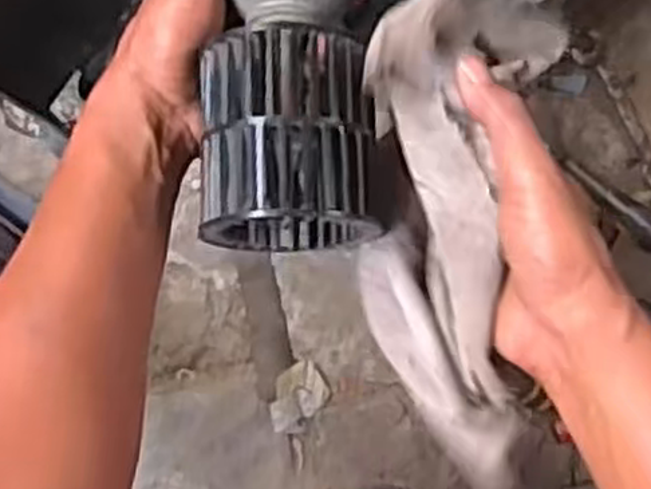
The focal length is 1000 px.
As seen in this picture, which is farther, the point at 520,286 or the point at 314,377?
the point at 314,377

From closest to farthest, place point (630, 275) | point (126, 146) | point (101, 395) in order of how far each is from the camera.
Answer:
1. point (101, 395)
2. point (126, 146)
3. point (630, 275)

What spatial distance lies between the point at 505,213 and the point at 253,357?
0.452 metres

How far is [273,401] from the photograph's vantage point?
2.789ft

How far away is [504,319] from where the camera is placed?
45.9 cm

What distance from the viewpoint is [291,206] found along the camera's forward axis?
1.446ft

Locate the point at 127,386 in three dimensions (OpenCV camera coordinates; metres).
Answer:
(-0.080, 0.058, 0.419)

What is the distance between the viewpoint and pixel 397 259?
481 mm

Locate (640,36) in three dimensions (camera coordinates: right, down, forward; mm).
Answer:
(256, -169, 798)

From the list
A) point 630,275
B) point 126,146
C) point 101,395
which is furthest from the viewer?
point 630,275

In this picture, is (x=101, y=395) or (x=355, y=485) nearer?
(x=101, y=395)

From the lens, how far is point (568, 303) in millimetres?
429

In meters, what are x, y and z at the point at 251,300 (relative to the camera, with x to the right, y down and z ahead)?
(-0.061, 0.047, 0.846)

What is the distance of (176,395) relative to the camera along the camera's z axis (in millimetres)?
861

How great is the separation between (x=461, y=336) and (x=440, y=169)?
0.079 metres

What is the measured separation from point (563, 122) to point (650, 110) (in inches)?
2.84

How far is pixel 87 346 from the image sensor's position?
0.412m

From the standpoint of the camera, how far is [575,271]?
42.6 cm

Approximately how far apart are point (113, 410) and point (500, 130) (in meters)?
0.199

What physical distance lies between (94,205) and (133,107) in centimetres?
5.4

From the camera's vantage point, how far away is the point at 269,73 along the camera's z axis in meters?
0.452

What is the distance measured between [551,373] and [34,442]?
0.720 ft

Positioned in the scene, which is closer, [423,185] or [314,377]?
[423,185]
